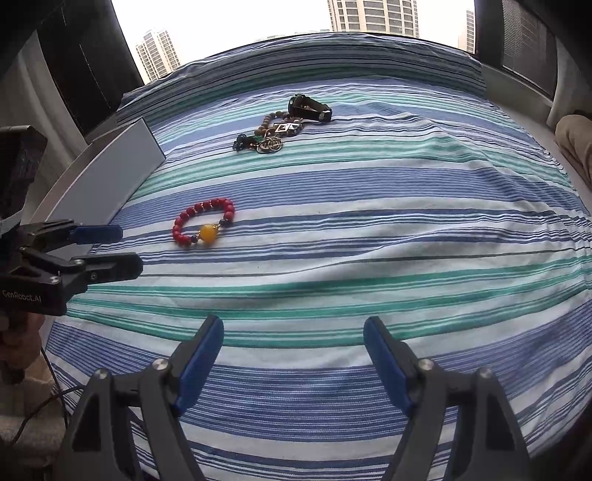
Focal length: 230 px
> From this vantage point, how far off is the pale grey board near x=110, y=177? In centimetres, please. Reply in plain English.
Somewhere near 25.7 cm.
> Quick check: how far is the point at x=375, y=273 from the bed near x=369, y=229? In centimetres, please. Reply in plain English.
It's about 4.3 cm.
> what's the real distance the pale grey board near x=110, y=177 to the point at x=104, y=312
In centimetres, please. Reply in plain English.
Looks like 21.2 cm.
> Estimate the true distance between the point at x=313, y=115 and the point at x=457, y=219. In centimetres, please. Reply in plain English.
Approximately 25.4 cm.
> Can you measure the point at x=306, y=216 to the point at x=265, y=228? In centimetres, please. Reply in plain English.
Around 3.9 cm, point to point.
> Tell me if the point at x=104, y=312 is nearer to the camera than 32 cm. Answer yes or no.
Yes.
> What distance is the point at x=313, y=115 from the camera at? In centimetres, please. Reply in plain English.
Looks like 30.2 cm.
